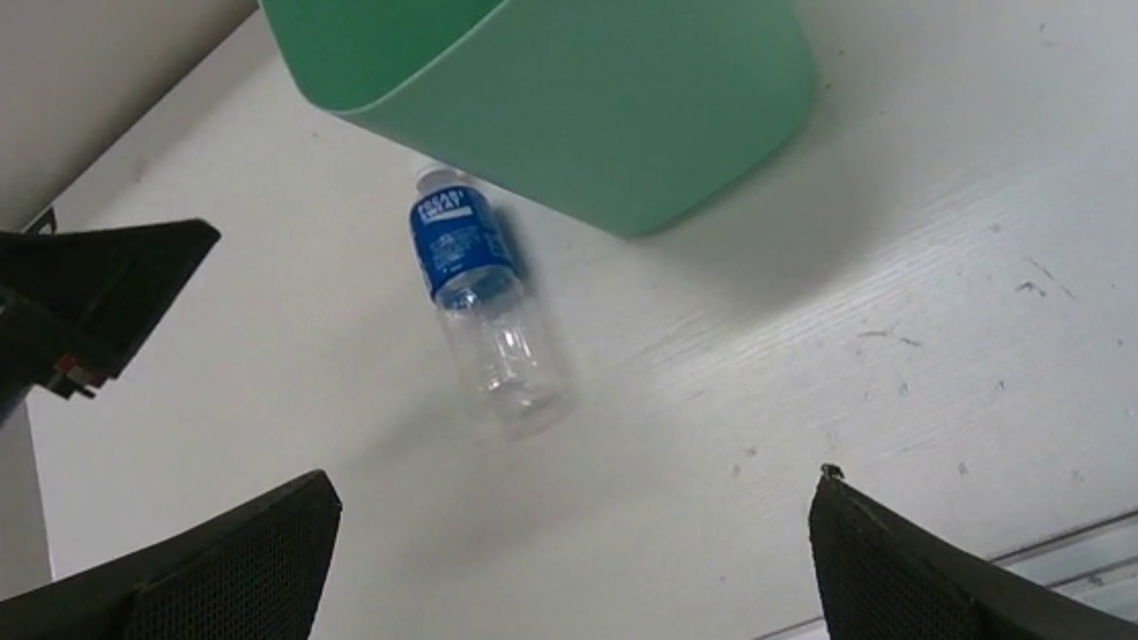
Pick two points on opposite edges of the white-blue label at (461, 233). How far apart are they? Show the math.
True size ~ 6.1 cm
Opposite edges: (416, 250), (497, 221)
Size in the image = sqrt((497 - 416)**2 + (250 - 221)**2) = 86 px
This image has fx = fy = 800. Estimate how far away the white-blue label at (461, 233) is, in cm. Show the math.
Depth = focal length * true size / size in the image = 800 * 6.1 / 86 = 56.7 cm
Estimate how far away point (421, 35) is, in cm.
45.0
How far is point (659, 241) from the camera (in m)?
0.545
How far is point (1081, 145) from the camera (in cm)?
42.9
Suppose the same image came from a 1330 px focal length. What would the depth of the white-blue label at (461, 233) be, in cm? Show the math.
Depth = focal length * true size / size in the image = 1330 * 6.1 / 86 = 94.3 cm
